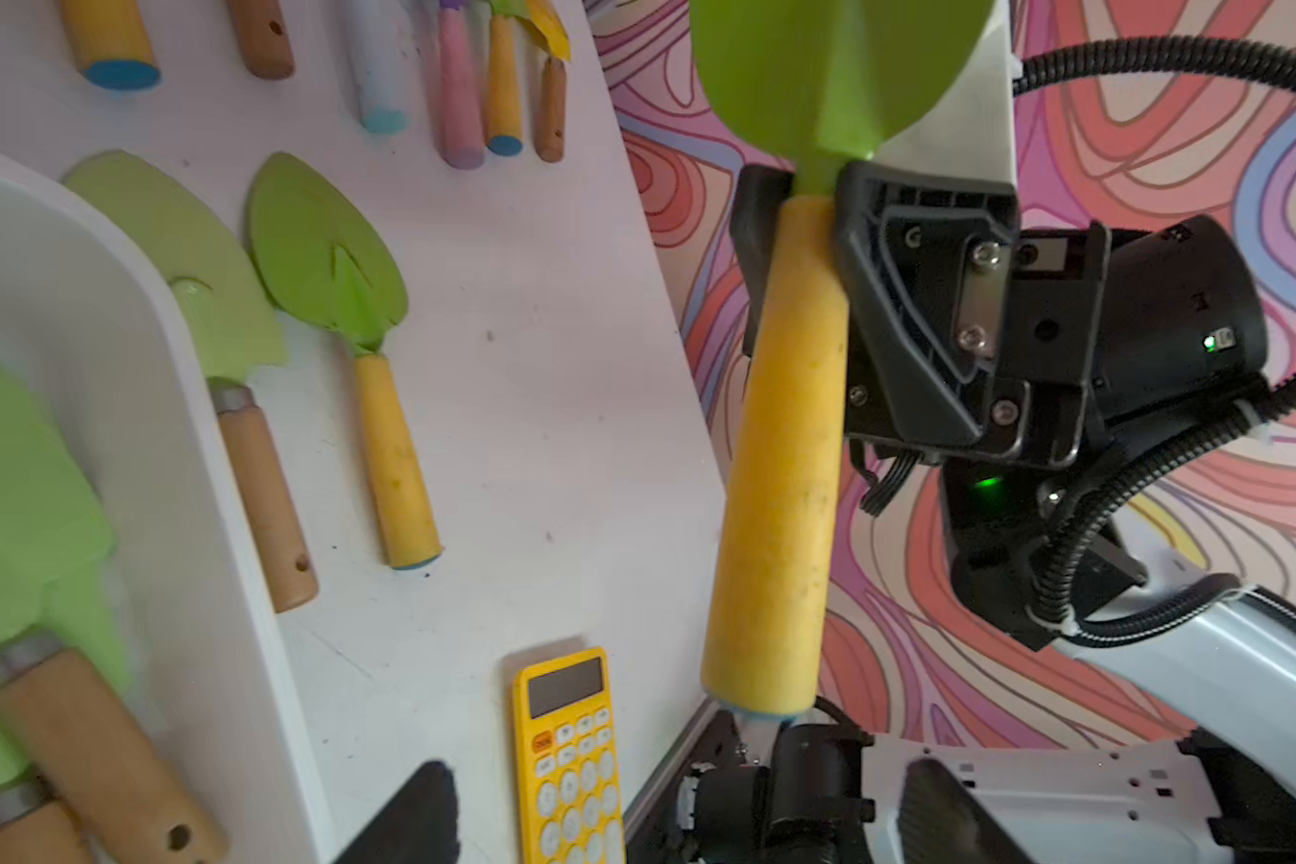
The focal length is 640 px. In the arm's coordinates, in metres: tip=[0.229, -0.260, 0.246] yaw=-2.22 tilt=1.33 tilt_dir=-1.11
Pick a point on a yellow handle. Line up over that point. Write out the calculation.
Yellow handle: at (760, 671)
Where the gripper would land: (32, 845)
Gap right in the image ≈ 0.027 m
Gap up in the image ≈ 0.023 m
Image right, in the arm's axes = (cos(yaw), sin(yaw)) = (cos(-2.22), sin(-2.22)) = (-0.605, -0.797)
Image up, in the arm's axes = (-sin(yaw), cos(yaw)) = (0.797, -0.605)
Move = gap right · image right + gap up · image up = 0.027 · (-0.605, -0.797) + 0.023 · (0.797, -0.605) = (0.002, -0.035) m
New position = tip + move = (0.229, -0.260) + (0.002, -0.035) = (0.231, -0.295) m
Distance to move = √(0.002² + (-0.035)²) = 0.035 m
Lined up to begin with (within 0.02 m)? 0.035 ≥ 0.02, so no
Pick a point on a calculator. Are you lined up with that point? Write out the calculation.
Calculator: at (568, 787)
Where the gripper would land: (32, 845)
Gap right in the image ≈ 0.239 m
Gap up in the image ≈ 0.037 m
Image right, in the arm's axes = (cos(yaw), sin(yaw)) = (cos(-2.22), sin(-2.22)) = (-0.605, -0.797)
Image up, in the arm's axes = (-sin(yaw), cos(yaw)) = (0.797, -0.605)
Move = gap right · image right + gap up · image up = 0.239 · (-0.605, -0.797) + 0.037 · (0.797, -0.605) = (-0.115, -0.213) m
New position = tip + move = (0.229, -0.260) + (-0.115, -0.213) = (0.114, -0.473) m
Distance to move = √((-0.115)² + (-0.213)²) = 0.242 m
Lined up (within 0.02 m)? 0.242 ≥ 0.02, so no
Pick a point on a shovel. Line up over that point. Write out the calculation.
Shovel: at (324, 263)
Where the gripper would land: (32, 845)
Gap right in the image ≈ 0.012 m
Gap up in the image ≈ 0.229 m
Image right, in the arm's axes = (cos(yaw), sin(yaw)) = (cos(-2.22), sin(-2.22)) = (-0.605, -0.797)
Image up, in the arm's axes = (-sin(yaw), cos(yaw)) = (0.797, -0.605)
Move = gap right · image right + gap up · image up = 0.012 · (-0.605, -0.797) + 0.229 · (0.797, -0.605) = (0.175, -0.148) m
New position = tip + move = (0.229, -0.260) + (0.175, -0.148) = (0.404, -0.408) m
Distance to move = √(0.175² + (-0.148)²) = 0.229 m
Lined up to begin with (within 0.02 m)? 0.229 ≥ 0.02, so no
